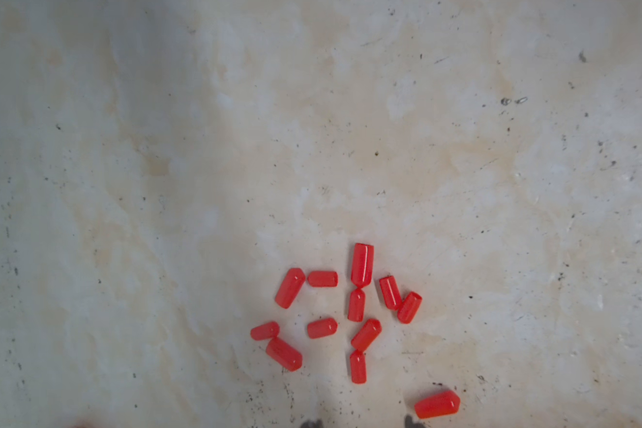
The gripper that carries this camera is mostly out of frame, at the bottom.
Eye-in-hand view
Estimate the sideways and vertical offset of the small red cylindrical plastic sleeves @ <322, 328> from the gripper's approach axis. Left: 1.5 centimetres; down: 4.0 centimetres.
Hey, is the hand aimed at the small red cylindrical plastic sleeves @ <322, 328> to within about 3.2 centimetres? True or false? False.
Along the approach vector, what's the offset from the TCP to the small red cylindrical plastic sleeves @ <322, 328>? Approximately 8.6 centimetres.
